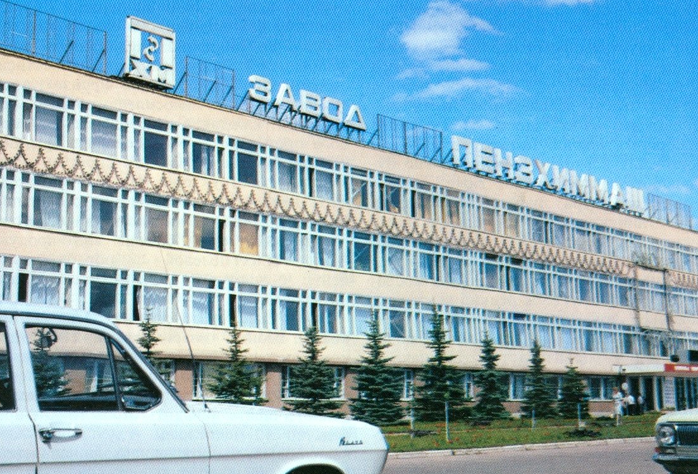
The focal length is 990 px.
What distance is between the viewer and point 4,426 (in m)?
5.33

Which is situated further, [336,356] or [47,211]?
[336,356]

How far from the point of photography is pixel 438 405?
43952 mm

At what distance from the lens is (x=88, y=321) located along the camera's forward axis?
601 centimetres

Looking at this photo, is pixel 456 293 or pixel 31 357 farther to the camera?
pixel 456 293

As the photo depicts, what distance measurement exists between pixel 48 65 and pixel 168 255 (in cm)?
816

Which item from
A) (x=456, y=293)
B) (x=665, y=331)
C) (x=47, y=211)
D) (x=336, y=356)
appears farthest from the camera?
(x=665, y=331)

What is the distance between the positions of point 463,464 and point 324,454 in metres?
16.3

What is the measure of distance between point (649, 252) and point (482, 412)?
26.1 metres

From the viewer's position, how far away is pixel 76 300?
3464 cm

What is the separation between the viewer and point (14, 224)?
33341 mm

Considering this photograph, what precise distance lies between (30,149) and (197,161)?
7.60 meters

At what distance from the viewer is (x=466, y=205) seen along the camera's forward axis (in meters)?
53.7

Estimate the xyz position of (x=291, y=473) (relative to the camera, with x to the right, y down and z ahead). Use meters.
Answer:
(-0.38, 1.57, 6.62)

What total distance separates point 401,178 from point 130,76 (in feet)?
53.9

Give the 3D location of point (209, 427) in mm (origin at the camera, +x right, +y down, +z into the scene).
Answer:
(-864, 1180, 6170)

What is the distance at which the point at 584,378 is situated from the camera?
60.5 meters

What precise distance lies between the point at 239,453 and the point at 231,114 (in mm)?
36157

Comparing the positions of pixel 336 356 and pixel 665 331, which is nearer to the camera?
pixel 336 356

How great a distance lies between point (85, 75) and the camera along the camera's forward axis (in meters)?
36.5

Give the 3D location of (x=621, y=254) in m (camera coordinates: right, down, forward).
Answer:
(17.83, 1.12, 64.88)

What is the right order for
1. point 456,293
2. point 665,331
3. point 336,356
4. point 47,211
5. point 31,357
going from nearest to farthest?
point 31,357
point 47,211
point 336,356
point 456,293
point 665,331

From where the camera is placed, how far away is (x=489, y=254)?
55.0 m
